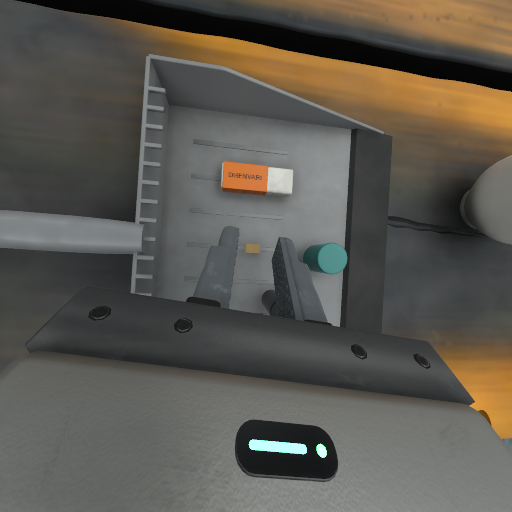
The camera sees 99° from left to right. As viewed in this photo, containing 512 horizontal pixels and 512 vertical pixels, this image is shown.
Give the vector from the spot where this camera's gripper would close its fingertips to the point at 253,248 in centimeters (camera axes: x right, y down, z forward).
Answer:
(-0.2, 0.1, 4.1)

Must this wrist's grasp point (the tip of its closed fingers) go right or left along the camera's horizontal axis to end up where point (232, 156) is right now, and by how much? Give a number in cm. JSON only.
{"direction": "left", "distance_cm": 2.1}

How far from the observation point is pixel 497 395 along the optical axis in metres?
0.232

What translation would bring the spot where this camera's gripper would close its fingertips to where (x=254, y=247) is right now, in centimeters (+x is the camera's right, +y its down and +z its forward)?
(-0.2, 0.1, 4.1)

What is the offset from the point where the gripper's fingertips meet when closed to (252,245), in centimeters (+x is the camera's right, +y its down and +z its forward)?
(-0.3, -0.1, 4.1)

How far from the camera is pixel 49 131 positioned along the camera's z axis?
0.591 ft

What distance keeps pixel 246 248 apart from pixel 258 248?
0.035ft

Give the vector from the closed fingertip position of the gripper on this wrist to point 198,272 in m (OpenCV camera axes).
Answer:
(-0.051, 0.023, 0.039)

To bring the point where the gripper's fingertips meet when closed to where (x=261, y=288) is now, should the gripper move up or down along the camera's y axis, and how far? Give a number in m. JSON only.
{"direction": "down", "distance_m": 0.038}

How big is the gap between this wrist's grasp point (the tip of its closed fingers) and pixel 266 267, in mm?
50

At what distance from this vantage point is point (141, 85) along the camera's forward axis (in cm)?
18.9

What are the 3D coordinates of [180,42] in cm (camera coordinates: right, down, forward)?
(-6.7, -18.9, 19.3)

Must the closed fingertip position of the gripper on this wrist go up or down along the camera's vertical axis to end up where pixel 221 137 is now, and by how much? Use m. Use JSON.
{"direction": "up", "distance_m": 0.097}

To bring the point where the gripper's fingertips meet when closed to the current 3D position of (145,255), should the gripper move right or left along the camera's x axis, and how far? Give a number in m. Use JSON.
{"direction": "left", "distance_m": 0.074}

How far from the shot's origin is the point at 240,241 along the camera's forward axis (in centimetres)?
19.5

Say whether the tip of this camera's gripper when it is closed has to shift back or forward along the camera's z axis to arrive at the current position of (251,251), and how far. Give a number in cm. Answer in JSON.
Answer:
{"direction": "forward", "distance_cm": 4.1}

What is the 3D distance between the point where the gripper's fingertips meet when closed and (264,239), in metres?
0.047

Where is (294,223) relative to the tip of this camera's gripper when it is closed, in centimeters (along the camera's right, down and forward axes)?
(3.5, -2.2, 4.9)
